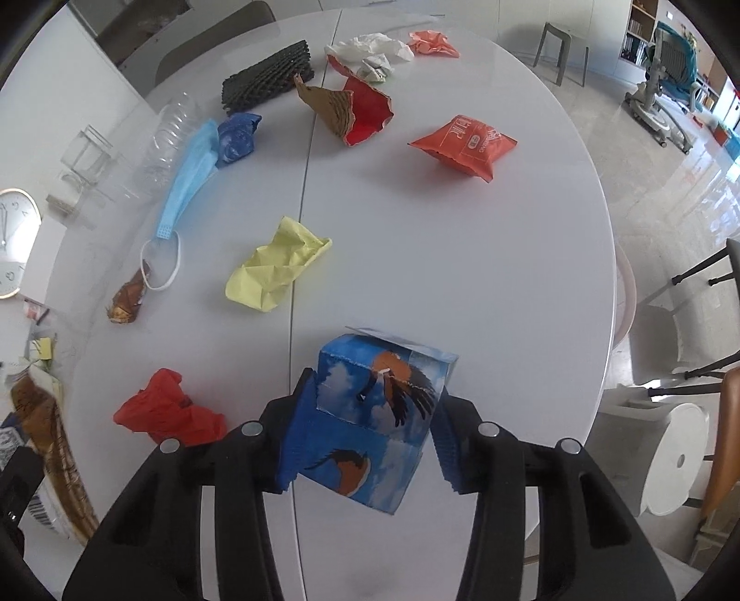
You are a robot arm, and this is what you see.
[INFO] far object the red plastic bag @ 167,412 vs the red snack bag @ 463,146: The red snack bag.
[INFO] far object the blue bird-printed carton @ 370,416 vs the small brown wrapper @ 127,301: The small brown wrapper.
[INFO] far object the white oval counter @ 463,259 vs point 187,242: Point 187,242.
